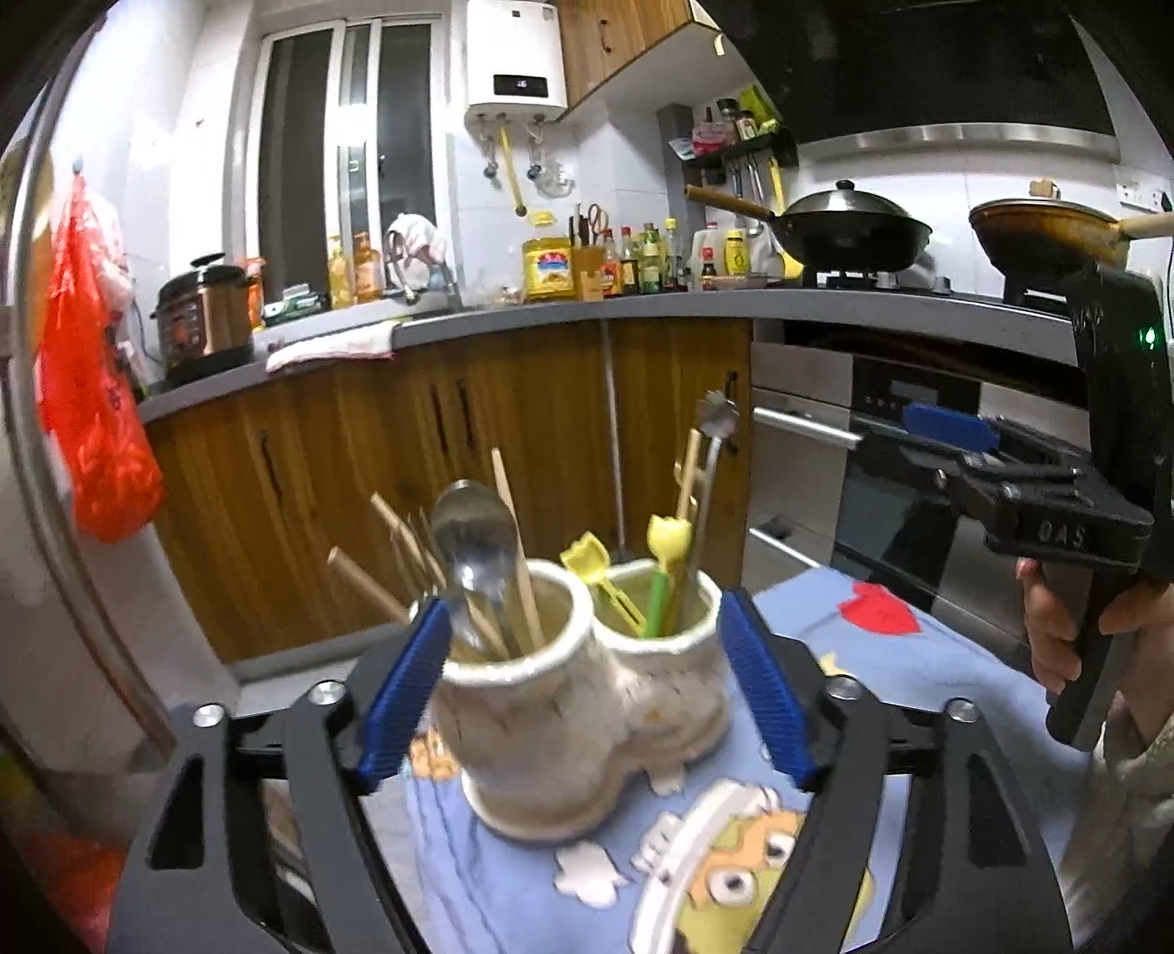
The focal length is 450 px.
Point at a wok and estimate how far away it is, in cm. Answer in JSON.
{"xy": [841, 230], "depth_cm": 62.4}
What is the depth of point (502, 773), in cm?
17.4
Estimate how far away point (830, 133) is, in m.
0.748
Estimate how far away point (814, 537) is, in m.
0.660
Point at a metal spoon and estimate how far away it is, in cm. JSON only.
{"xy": [475, 528], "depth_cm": 19.5}
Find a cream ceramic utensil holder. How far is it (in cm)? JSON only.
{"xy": [536, 730], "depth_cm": 16.8}
